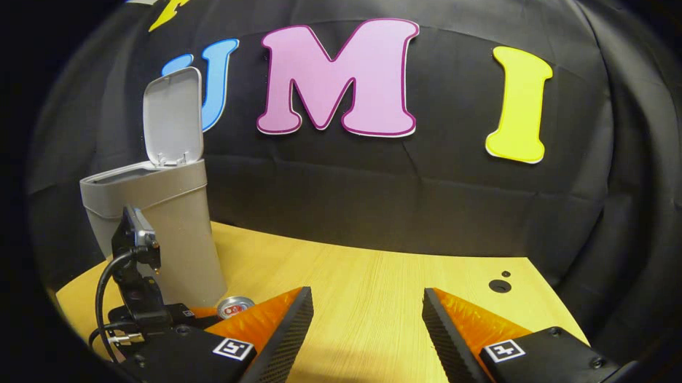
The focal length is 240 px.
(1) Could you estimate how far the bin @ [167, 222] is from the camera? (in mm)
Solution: 274 millimetres
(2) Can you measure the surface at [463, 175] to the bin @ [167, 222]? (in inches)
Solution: 22.5 inches
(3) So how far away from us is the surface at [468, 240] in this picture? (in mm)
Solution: 523 millimetres
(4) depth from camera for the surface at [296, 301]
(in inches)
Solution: 4.8 inches
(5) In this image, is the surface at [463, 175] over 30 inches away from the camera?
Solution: no
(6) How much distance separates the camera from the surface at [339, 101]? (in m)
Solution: 0.457 metres
